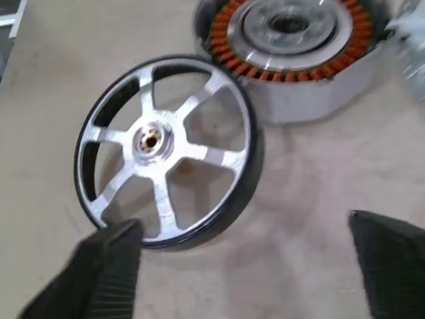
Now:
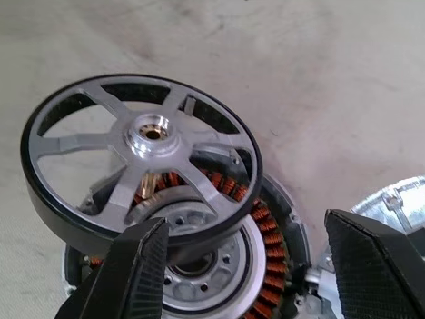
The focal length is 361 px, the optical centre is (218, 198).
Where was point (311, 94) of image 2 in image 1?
out of view
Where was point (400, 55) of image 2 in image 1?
out of view
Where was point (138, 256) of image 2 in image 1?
on the gripper
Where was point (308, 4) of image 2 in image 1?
out of view
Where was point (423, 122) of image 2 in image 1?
out of view
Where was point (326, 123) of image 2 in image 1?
out of view
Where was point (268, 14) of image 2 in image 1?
out of view
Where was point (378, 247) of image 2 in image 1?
on the gripper
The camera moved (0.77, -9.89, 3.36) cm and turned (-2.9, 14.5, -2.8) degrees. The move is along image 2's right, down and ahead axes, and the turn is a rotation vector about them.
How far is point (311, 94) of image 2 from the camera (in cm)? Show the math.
Match in image 1: out of view, so can't triangulate
Depth by eye ≈ 20.0 cm
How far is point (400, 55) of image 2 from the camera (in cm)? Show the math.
Match in image 1: out of view, so can't triangulate
Depth by eye ≈ 21.9 cm
